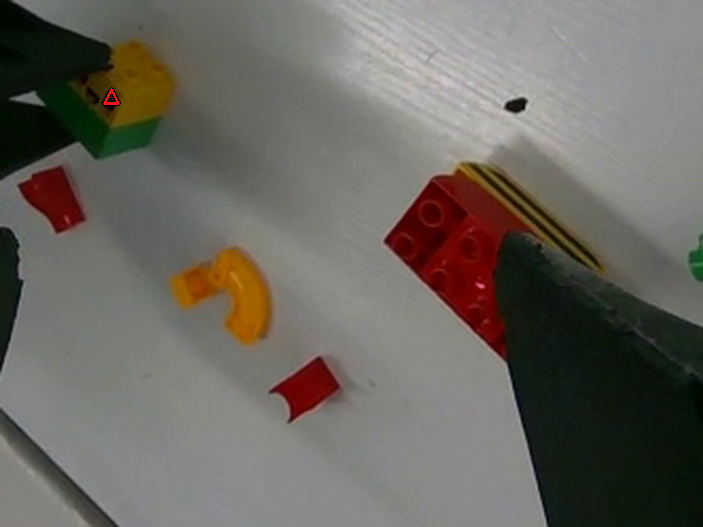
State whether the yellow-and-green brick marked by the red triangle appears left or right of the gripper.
Left.

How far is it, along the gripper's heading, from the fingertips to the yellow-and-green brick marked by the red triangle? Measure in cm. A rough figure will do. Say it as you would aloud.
Sixteen centimetres.

